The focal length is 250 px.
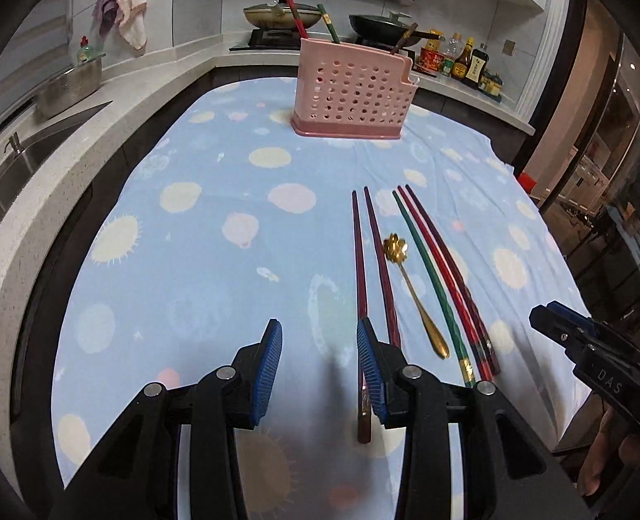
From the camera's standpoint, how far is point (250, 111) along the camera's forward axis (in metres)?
0.37

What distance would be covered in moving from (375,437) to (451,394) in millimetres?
97

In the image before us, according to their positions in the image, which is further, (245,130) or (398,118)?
(398,118)

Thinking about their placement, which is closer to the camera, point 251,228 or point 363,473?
point 363,473

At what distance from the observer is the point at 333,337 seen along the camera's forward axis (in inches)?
6.89

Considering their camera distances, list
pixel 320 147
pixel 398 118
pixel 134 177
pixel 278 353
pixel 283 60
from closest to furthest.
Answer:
pixel 278 353, pixel 134 177, pixel 320 147, pixel 398 118, pixel 283 60

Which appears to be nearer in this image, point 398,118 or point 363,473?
point 363,473

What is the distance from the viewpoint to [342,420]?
0.461 feet

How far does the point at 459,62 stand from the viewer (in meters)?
0.83

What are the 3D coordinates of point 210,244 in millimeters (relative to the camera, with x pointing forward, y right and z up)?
(206, -95, 13)

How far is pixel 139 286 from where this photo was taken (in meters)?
0.17

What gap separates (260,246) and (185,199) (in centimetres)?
10.7

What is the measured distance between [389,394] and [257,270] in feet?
0.49

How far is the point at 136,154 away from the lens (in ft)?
1.05

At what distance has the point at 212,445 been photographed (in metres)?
0.05

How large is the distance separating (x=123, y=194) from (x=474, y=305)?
402 millimetres

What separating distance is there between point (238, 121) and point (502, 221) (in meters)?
0.43

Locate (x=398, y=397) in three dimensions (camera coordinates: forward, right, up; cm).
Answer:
(6.9, 2.5, -4.4)

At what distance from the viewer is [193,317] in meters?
0.17

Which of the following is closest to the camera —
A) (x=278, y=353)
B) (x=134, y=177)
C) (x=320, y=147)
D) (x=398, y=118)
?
(x=278, y=353)

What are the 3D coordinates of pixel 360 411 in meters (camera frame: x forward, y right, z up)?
(0.145, 0.027, -0.100)

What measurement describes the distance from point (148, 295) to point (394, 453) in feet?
0.71

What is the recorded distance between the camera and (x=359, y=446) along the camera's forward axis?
0.13 m
